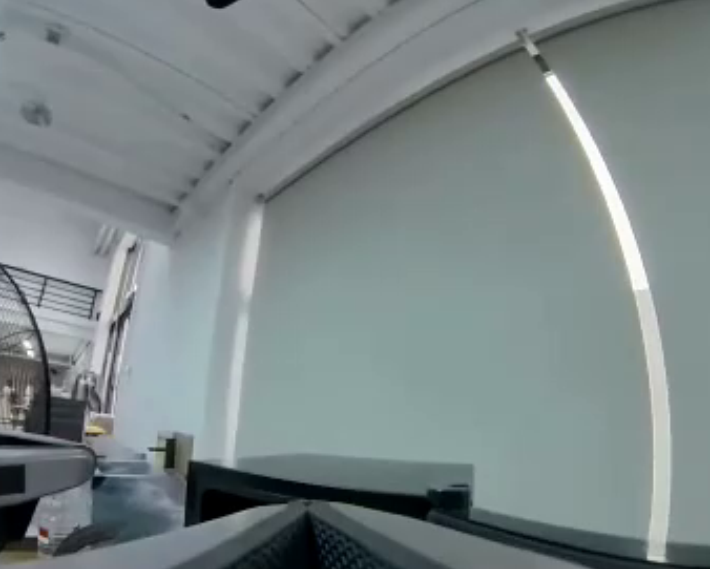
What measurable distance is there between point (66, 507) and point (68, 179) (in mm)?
2695

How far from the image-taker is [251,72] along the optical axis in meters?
1.800

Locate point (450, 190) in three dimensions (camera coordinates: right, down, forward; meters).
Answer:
(0.386, -0.386, 1.289)

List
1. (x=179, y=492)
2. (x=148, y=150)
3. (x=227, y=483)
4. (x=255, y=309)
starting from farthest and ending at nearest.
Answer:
(x=148, y=150) > (x=255, y=309) > (x=179, y=492) > (x=227, y=483)

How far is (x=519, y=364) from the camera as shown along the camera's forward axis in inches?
35.46

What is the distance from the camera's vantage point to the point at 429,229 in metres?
1.290

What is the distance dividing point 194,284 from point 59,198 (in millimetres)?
1572

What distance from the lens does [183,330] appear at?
2077mm

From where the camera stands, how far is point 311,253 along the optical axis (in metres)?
1.737

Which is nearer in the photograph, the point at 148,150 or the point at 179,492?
the point at 179,492

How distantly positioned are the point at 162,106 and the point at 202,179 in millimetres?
741

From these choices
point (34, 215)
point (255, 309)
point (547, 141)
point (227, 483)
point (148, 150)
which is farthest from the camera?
point (34, 215)

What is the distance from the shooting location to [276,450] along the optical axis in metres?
1.398

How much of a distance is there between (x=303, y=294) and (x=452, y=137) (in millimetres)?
1033

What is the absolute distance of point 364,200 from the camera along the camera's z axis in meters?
1.599

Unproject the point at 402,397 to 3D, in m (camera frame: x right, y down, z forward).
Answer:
(0.180, 0.407, 1.102)

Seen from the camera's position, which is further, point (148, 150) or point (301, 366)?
point (148, 150)

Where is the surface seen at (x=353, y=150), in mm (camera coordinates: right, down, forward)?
(5, -767, 1803)

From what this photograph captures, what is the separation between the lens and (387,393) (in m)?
1.143

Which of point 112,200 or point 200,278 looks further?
point 112,200

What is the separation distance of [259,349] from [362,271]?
79.8 cm

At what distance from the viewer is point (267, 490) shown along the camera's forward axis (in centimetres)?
34.2

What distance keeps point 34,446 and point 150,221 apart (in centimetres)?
324.2
